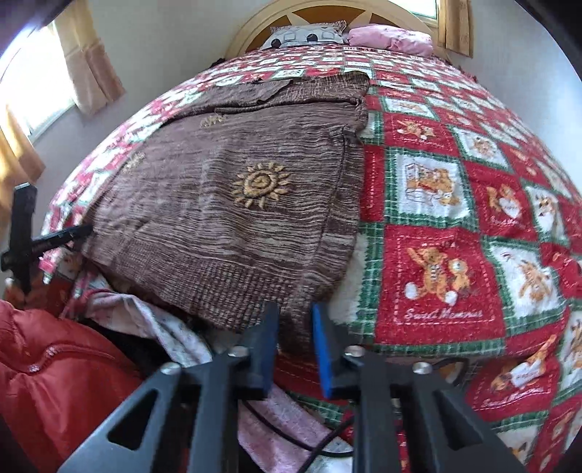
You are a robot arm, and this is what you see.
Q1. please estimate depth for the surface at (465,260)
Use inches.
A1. 5.1 in

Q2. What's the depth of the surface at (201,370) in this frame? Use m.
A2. 0.069 m

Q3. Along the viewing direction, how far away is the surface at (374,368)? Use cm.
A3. 6.8 cm

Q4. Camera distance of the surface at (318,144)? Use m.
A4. 0.217 m

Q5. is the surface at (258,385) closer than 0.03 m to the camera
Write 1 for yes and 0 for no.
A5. 0

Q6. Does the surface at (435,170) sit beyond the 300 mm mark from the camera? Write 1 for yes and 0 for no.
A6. 0

